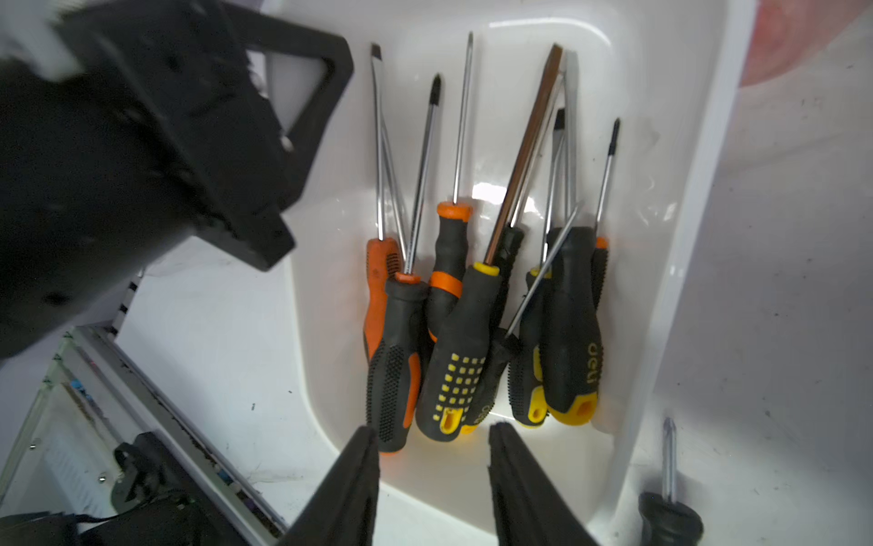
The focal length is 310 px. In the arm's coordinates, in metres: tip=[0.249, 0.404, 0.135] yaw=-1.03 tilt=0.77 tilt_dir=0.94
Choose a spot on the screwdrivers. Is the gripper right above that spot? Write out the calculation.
Screwdrivers: pixel (453, 354)
Spot straight below the gripper: (486, 401)
Error right in the picture ≈ -0.013 m
Error up in the picture ≈ 0.024 m
Picture right, in the arm's axes = (cos(yaw), sin(yaw)) = (cos(-1.03), sin(-1.03)) = (0.515, -0.857)
Picture up, in the arm's axes = (-sin(yaw), cos(yaw)) = (0.857, 0.515)
Move = error right * picture right + error up * picture up = -0.013 * (0.515, -0.857) + 0.024 * (0.857, 0.515) = (0.014, 0.024) m
New position = tip + move = (0.249, 0.404) + (0.014, 0.024) = (0.263, 0.428) m
Length of the move = sqrt(0.014^2 + 0.024^2) = 0.028 m
Lined up (within 0.02 m)? 0.028 >= 0.02, so no
